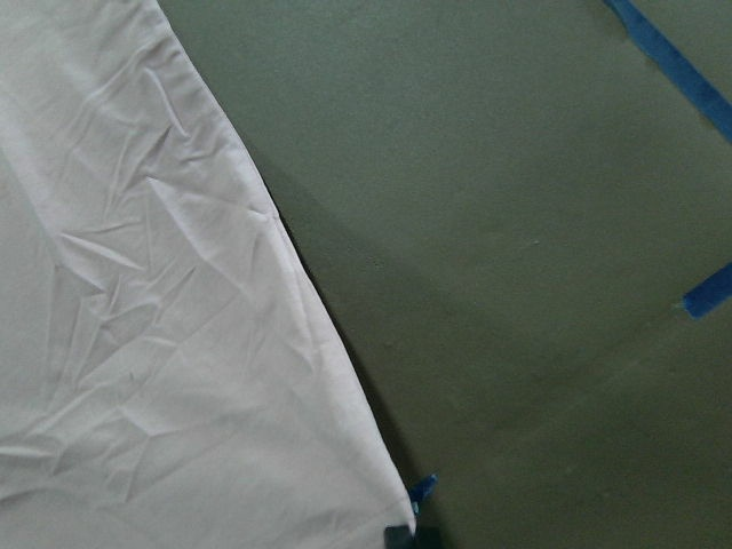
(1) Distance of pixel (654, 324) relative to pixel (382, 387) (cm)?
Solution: 11.3cm.
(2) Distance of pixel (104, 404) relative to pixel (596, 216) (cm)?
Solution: 24.4cm.
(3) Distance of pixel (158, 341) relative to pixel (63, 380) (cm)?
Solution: 5.7cm.
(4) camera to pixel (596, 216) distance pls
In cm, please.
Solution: 21.8cm.
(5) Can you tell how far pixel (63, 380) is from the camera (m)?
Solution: 0.266m.
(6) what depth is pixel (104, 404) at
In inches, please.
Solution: 10.2in.
